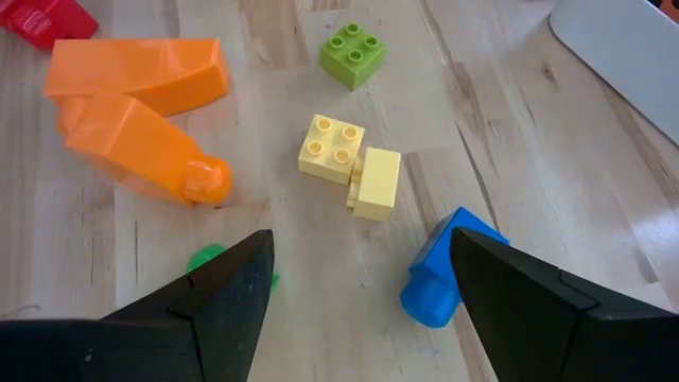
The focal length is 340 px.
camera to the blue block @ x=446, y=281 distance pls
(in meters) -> Estimated at 0.167 m.
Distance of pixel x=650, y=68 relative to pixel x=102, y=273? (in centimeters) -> Around 35.9 cm, point to point.
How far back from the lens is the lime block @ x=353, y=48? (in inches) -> That's 8.9 in.
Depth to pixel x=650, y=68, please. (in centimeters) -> The camera is 22.3 cm from pixel x=650, y=68.
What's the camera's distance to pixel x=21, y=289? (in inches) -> It's roughly 7.2 in from the lens.
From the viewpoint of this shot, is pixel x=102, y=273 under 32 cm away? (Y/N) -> Y
